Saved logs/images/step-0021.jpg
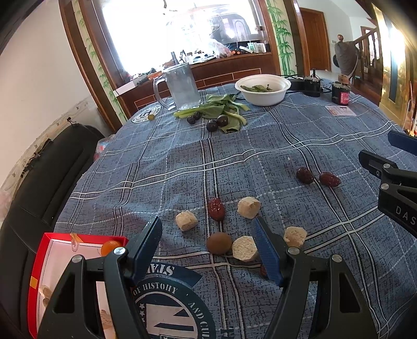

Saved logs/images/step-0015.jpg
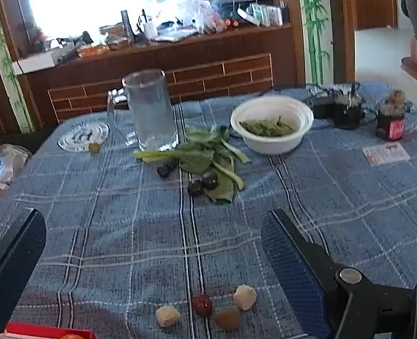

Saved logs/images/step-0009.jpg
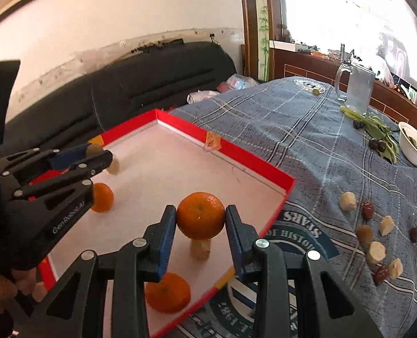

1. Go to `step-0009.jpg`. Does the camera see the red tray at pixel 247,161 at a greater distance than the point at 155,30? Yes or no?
no
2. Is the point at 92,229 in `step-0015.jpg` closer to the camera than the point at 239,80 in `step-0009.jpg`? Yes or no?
yes
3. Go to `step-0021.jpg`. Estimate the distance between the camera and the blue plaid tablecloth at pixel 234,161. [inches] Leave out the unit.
9.7
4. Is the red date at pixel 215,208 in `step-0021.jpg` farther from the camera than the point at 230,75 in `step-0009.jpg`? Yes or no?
no
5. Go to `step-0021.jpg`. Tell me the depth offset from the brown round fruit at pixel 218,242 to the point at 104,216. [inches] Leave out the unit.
3.4
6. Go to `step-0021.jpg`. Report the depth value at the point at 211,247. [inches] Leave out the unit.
5.8
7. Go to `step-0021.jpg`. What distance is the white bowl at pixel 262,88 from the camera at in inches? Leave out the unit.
13.8
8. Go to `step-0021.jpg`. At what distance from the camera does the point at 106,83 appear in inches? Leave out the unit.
41.5
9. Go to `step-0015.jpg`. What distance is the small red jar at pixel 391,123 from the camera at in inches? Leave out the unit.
19.7
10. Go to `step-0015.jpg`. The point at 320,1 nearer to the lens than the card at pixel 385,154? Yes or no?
no
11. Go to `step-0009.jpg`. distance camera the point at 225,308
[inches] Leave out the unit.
4.3
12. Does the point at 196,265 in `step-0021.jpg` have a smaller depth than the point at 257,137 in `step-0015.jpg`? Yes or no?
yes
